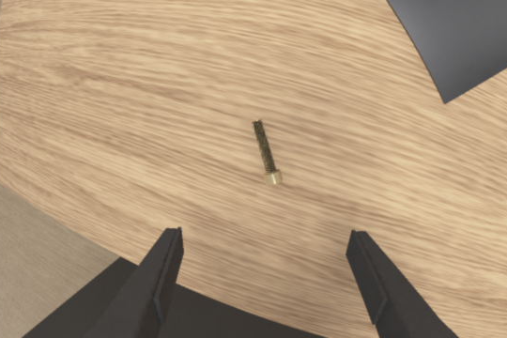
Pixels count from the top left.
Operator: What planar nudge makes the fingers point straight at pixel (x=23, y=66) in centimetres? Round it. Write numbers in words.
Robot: left: twenty-six centimetres and up: eight centimetres
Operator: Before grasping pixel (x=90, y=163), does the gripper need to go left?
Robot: yes
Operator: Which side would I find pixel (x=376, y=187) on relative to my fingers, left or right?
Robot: right
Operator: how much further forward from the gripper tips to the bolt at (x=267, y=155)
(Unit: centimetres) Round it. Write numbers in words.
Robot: nine centimetres
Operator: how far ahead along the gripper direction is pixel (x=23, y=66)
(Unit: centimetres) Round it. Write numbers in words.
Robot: nineteen centimetres
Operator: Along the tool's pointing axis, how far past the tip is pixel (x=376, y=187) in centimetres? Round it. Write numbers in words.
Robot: eight centimetres
